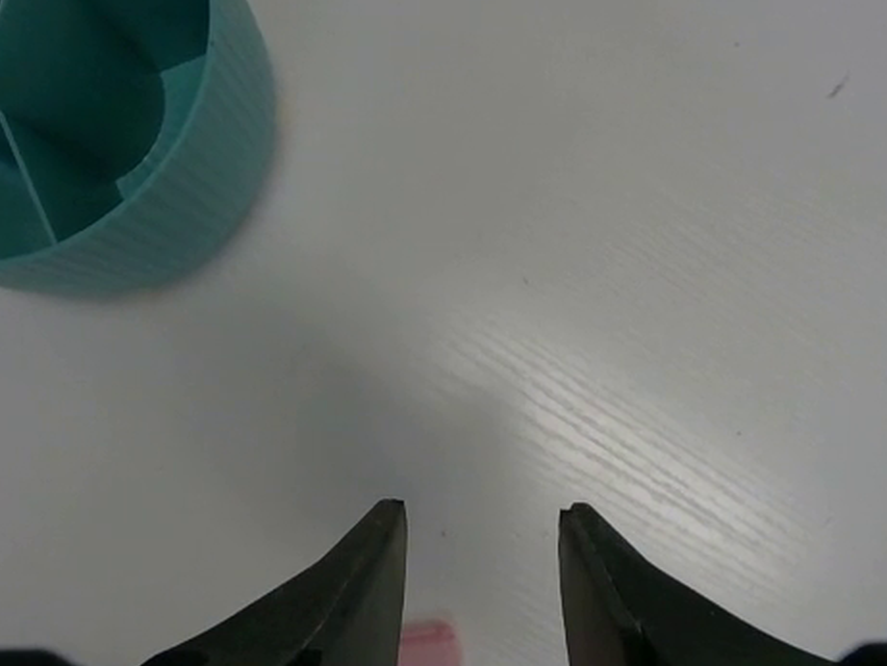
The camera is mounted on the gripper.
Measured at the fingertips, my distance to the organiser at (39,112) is 19cm.
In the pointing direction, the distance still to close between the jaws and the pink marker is 4cm.
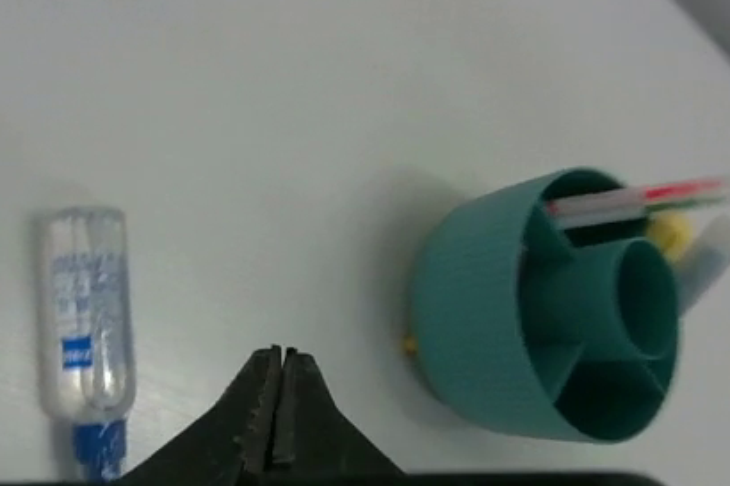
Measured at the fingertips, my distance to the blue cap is 17cm.
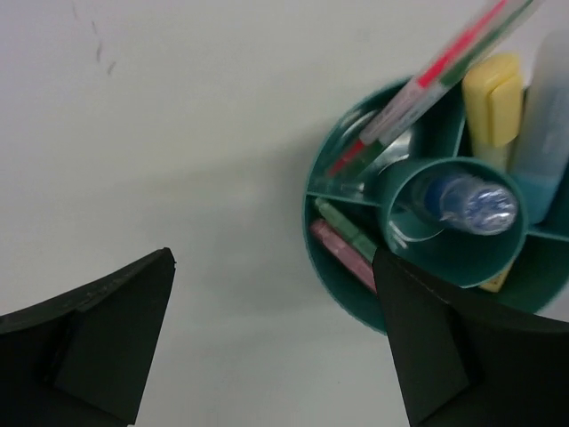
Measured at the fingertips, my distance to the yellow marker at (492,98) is 12cm.
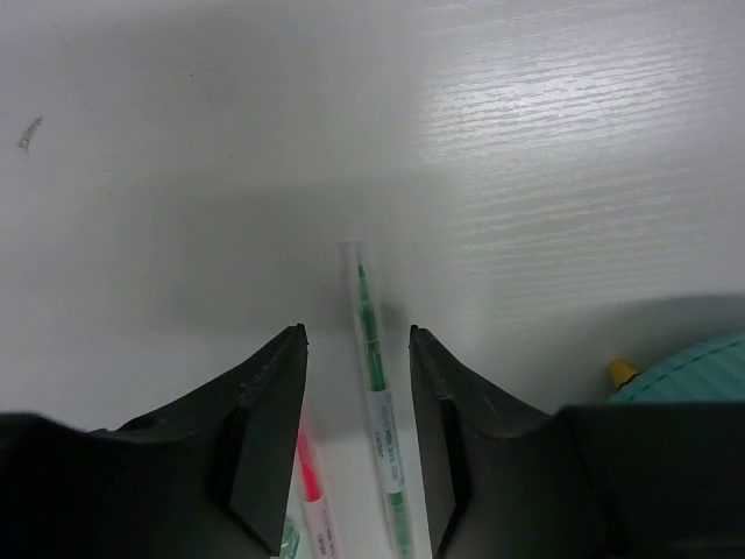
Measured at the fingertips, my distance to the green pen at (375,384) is 3cm.
